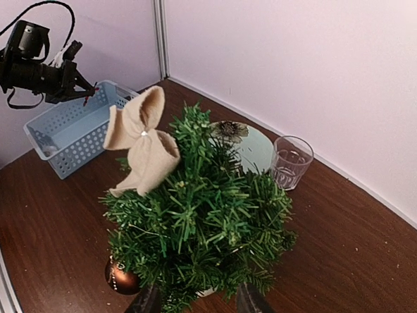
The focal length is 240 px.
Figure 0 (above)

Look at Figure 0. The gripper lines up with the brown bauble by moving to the left.
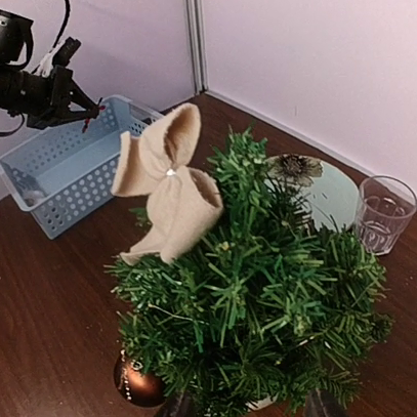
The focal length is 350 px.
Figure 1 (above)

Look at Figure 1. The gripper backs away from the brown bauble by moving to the right.
